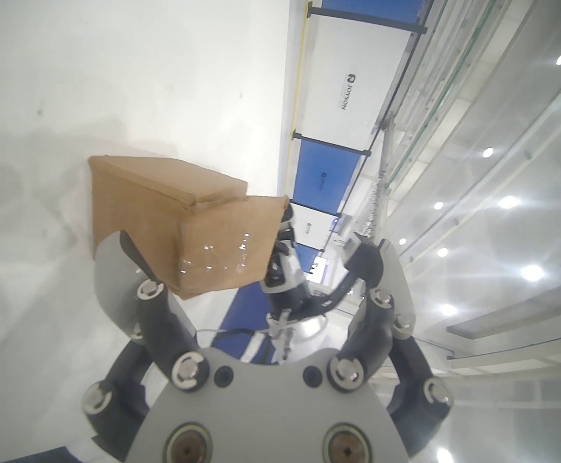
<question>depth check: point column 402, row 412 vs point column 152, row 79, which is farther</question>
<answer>point column 152, row 79</answer>
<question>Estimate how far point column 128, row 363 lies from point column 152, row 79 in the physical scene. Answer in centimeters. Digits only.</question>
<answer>18.4</answer>
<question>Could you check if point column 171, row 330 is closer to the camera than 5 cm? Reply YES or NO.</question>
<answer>NO</answer>
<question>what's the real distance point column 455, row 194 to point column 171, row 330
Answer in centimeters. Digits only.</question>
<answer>604.5</answer>
